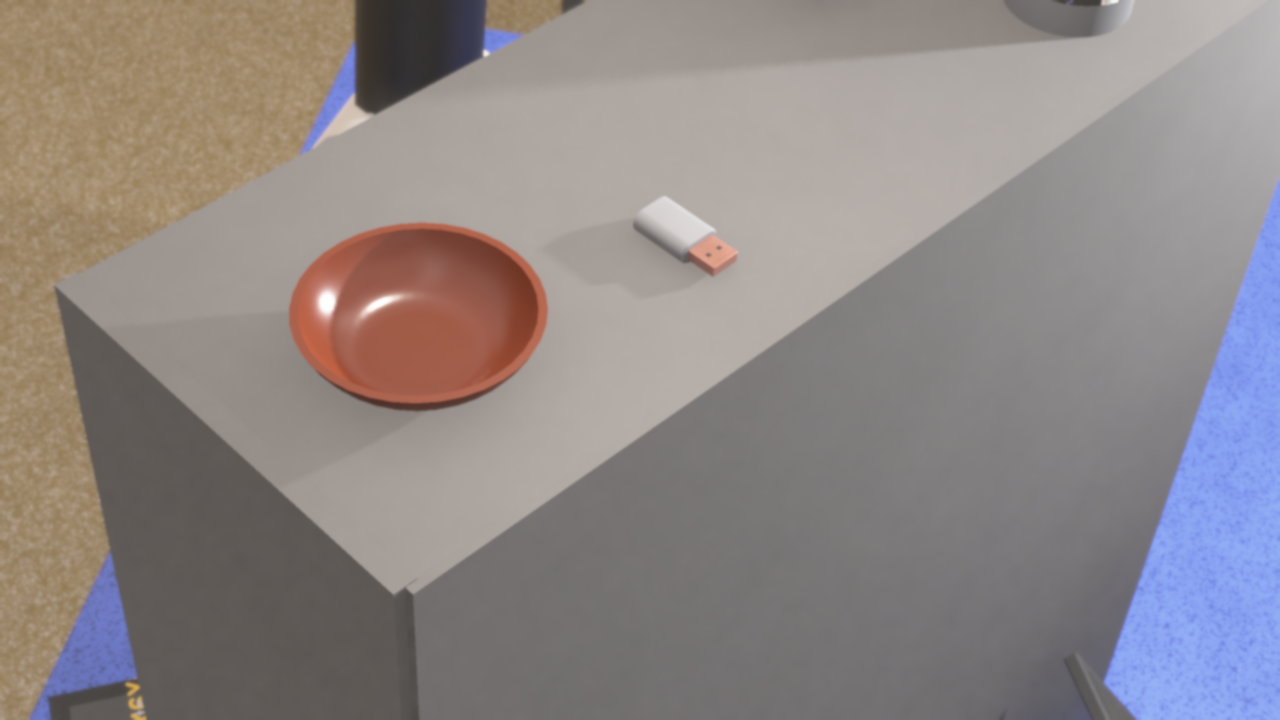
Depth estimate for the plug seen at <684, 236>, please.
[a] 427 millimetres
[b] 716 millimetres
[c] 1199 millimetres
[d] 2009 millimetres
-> b
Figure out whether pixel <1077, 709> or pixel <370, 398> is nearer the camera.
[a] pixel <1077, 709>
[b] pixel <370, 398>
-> b
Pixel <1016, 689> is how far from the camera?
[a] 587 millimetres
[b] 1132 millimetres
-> b
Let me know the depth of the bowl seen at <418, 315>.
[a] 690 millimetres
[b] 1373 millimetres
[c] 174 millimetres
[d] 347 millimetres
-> a
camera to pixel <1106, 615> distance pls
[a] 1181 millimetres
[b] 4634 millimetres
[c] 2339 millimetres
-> a
